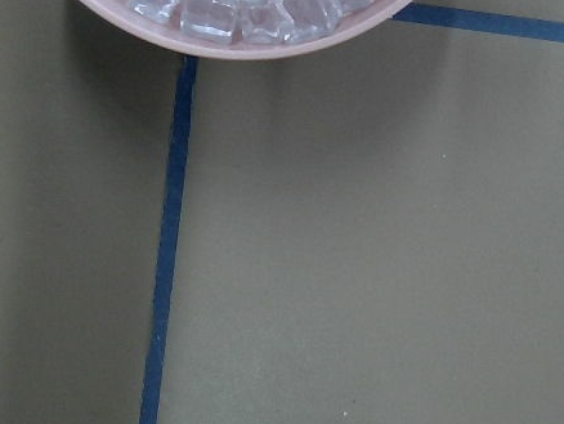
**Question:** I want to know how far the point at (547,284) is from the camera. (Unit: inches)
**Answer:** about 13.2 inches

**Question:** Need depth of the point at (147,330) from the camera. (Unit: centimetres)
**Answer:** about 34.4 centimetres

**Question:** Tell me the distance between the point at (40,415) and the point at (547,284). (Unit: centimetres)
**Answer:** about 30.2 centimetres

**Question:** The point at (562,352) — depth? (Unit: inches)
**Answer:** about 13.4 inches

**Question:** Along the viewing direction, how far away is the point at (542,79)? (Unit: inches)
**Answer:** about 12.7 inches

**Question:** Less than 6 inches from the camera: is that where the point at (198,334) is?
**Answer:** no

